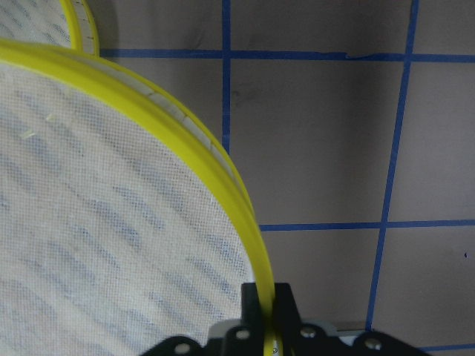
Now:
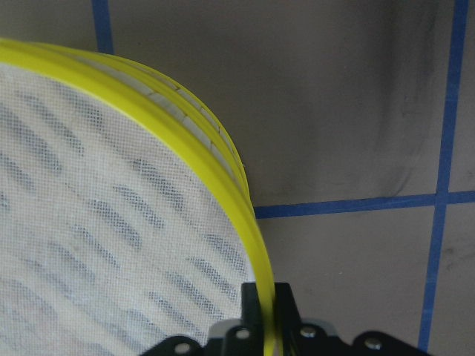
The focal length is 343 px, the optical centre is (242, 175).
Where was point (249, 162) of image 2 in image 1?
[98, 17]
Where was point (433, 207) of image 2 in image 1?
[221, 59]
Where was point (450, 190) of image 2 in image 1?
[231, 48]
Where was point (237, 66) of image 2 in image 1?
out of view
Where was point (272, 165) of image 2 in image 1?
[113, 20]
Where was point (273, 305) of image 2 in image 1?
on the gripper
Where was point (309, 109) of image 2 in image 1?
out of view
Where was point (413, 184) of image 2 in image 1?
[206, 42]
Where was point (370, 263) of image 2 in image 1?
[183, 96]
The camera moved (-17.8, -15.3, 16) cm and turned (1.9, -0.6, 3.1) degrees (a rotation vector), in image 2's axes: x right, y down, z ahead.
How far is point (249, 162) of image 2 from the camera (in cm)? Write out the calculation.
Same point in image 1: (98, 17)
Lens distortion: small
Corrected for the turn = (98, 17) rotated by (-1.9, 0.6, -3.1) degrees = (96, 39)
Parallax in x = 96 − 249 = -153 px
Pixels from centre = 96 − 242 = -146 px
Depth = (focal length × move right − pixels from centre × move ahead) / parallax = (343 × (-17.8) − (-146) × 16) / (-153) = (-6105.4 − (-2336)) / (-153) = -3769.4 / (-153) = 24.6 cm
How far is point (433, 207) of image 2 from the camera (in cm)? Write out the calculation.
Same point in image 1: (221, 59)
Lens distortion: small
Corrected for the turn = (221, 59) rotated by (-1.9, 0.6, -3.1) degrees = (219, 73)
Parallax in x = 219 − 433 = -214 px
Pixels from centre = 219 − 242 = -23 px
Depth = (focal length × move right − pixels from centre × move ahead) / parallax = (343 × (-17.8) − (-23) × 16) / (-214) = (-6105.4 − (-368)) / (-214) = -5737.4 / (-214) = 26.8 cm
